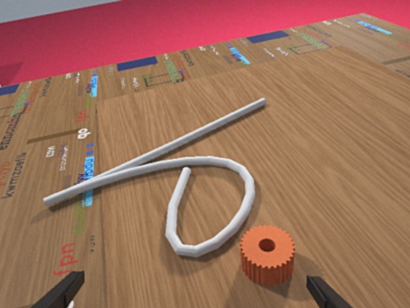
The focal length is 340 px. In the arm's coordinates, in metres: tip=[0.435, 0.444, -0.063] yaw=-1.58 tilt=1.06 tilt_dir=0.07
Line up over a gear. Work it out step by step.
Gear: pixel (268, 262)
Going straight down, the gripper lands at: (200, 306)
Error right in the image ≈ 0.029 m
Error up in the image ≈ 0.009 m
Image right, in the arm's axes = (cos(yaw), sin(yaw)) = (cos(-1.58), sin(-1.58)) = (-0.009, -1.000)
Image up, in the arm's axes = (-sin(yaw), cos(yaw)) = (1.000, -0.009)
Move = error right * image right + error up * image up = 0.029 * (-0.009, -1.000) + 0.009 * (1.000, -0.009) = (0.009, -0.029) m
Target = tip + move = (0.435, 0.444) + (0.009, -0.029) = (0.444, 0.415) m
Distance to move = sqrt(0.009^2 + (-0.029)^2) = 0.030 m
Lined up before moving (within 0.02 m)? 0.030 >= 0.02, so no
